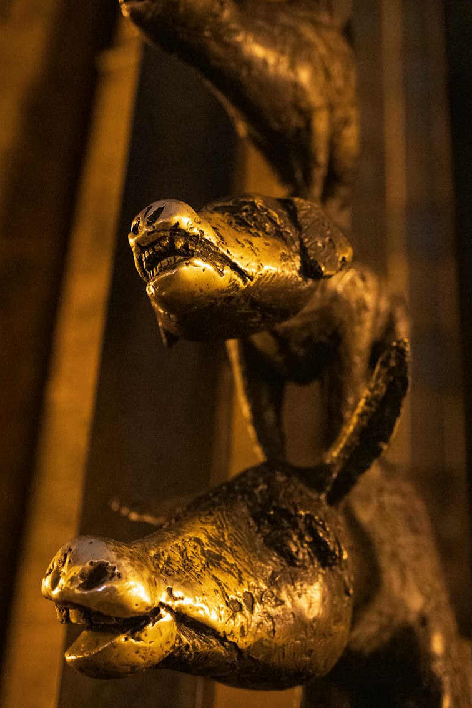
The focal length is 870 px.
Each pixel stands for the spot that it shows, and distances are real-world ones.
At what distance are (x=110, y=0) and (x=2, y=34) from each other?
0.27 m

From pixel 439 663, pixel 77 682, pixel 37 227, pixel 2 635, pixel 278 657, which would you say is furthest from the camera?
pixel 37 227

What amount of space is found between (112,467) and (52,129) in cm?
79

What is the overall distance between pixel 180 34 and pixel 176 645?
45 cm

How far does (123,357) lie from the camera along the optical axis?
1.00 metres

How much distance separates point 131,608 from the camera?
1.37 ft

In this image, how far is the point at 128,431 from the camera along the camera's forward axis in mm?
949

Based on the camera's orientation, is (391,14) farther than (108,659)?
Yes

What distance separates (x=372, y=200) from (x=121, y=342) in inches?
24.0

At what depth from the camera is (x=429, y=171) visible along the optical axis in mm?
1468

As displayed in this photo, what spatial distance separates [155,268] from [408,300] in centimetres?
90

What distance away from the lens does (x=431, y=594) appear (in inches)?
26.8

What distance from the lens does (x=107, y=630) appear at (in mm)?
428

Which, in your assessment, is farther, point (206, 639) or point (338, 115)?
point (338, 115)

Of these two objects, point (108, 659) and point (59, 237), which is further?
point (59, 237)

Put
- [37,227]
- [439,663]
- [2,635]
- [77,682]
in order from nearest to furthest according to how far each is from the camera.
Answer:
1. [439,663]
2. [77,682]
3. [2,635]
4. [37,227]

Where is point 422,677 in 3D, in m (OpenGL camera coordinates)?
(0.14, -0.24, -0.66)

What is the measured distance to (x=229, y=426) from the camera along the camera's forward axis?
0.99 metres

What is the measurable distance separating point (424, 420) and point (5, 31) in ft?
3.17

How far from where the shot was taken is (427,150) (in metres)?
1.49

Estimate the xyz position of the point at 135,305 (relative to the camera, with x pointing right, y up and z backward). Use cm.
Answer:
(-12, 6, -102)

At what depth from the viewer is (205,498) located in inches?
22.2

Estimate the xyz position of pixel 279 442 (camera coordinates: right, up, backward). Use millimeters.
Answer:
(37, -75, -738)
